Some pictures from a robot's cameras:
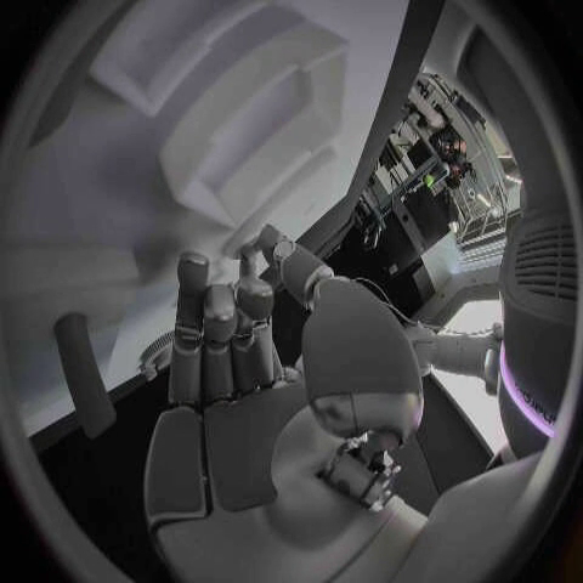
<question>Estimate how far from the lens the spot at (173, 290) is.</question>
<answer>Looks like 4.4in.</answer>
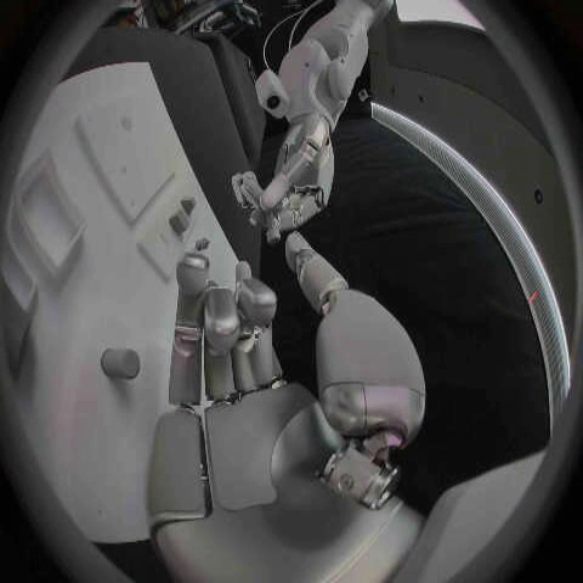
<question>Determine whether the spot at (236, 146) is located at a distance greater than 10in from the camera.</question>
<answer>yes</answer>
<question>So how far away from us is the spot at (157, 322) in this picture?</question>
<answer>Looks like 5.5in.</answer>
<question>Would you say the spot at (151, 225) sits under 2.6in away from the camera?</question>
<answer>no</answer>
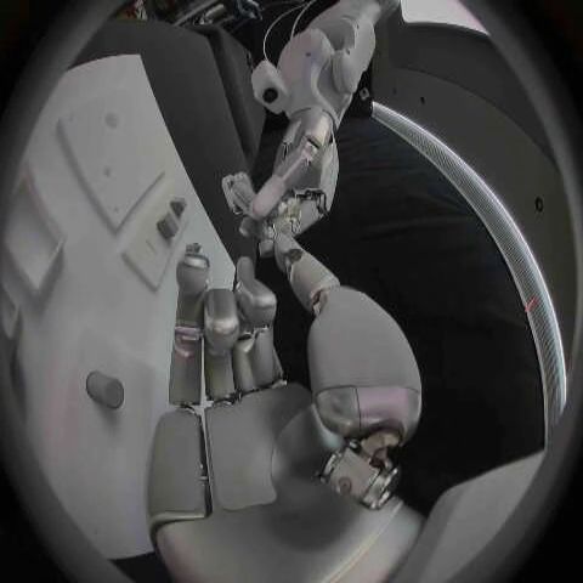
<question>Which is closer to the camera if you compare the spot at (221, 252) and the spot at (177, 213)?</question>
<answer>The spot at (177, 213), it seems.</answer>
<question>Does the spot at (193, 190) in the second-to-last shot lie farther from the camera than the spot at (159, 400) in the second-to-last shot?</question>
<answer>yes</answer>
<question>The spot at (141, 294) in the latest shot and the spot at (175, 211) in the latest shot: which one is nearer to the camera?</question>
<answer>Looks like the spot at (141, 294) in the latest shot.</answer>
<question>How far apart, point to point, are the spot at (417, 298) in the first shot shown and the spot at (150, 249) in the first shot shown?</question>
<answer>Somewhere around 132.0in.</answer>
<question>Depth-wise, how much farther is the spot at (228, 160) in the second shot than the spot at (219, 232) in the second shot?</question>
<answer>About 3.3in further away.</answer>
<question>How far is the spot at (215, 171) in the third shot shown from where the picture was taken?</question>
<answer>The depth is 12.3in.</answer>
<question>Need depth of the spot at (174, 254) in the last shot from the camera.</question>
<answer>It's roughly 7.2in from the lens.</answer>
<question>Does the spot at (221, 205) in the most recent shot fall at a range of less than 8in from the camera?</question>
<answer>no</answer>
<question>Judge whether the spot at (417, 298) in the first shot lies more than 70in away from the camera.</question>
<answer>yes</answer>
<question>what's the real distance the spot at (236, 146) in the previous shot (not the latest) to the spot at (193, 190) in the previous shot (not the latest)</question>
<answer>That's roughly 13.5in.</answer>
